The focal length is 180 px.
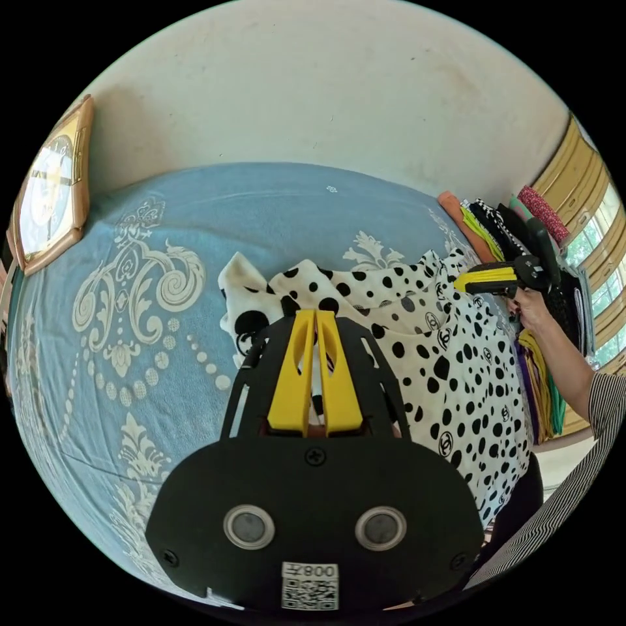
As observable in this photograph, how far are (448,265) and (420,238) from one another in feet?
0.298

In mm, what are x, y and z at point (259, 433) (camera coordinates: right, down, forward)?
(-20, 42, 57)

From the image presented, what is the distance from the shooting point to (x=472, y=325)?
29.0cm

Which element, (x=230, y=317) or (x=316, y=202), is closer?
(x=230, y=317)

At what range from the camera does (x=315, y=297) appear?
8.27 inches

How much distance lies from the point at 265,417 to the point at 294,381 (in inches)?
0.77

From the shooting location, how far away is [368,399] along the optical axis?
0.069 metres

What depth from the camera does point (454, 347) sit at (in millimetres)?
248

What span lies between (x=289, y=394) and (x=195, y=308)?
172mm

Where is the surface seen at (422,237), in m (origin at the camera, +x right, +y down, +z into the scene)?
(0.258, -0.195, 0.373)

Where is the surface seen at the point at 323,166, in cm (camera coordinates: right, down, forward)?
(1.9, -39.8, 38.6)

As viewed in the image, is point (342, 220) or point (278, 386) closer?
point (278, 386)

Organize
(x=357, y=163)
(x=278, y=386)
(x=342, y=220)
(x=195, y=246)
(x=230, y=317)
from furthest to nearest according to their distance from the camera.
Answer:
(x=357, y=163) > (x=342, y=220) > (x=195, y=246) > (x=230, y=317) > (x=278, y=386)

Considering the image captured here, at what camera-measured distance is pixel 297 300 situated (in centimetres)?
20.4

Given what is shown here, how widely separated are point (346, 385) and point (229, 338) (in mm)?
149

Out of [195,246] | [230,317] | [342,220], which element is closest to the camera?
[230,317]

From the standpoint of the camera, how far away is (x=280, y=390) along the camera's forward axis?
2.82 inches

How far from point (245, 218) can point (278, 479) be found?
0.306 metres

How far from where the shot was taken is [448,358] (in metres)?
0.236

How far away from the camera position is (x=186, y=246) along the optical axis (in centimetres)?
20.6

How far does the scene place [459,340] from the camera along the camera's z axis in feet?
0.854

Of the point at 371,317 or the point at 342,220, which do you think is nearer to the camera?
the point at 371,317

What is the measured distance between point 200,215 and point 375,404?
1.087 ft
